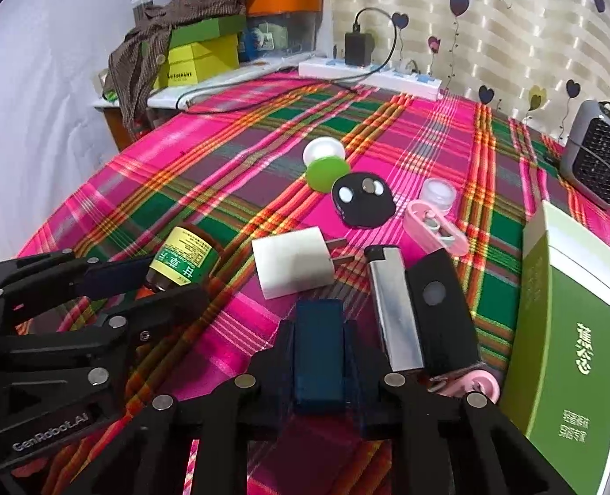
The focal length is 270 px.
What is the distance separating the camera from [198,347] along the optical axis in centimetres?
13.2

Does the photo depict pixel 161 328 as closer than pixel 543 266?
Yes

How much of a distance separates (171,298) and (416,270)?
12.3 cm

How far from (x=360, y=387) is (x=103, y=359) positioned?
0.085 meters

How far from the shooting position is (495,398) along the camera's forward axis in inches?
3.52

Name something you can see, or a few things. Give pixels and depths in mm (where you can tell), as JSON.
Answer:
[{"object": "dark blue block", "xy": [319, 353], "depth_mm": 101}, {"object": "silver lighter", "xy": [394, 312], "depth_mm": 133}, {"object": "open green-and-white box", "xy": [583, 343]}, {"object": "black case", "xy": [441, 312], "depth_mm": 117}]

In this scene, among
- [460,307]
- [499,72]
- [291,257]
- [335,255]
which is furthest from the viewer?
[499,72]

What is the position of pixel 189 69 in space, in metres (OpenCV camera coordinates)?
(-0.248, -0.382, 0.451)

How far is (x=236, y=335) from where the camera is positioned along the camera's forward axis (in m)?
0.137

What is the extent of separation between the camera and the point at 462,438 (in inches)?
2.06

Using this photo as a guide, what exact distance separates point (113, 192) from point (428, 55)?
72.1 centimetres

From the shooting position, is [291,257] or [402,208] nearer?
[291,257]

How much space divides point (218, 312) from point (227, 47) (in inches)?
24.16

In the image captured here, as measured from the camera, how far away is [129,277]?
12.4 centimetres

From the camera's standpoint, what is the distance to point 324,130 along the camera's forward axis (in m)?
0.272

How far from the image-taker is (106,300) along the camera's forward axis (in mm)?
152

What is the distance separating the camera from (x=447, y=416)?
5.8cm

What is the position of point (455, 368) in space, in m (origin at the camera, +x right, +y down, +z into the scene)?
(0.066, 0.053, 0.098)
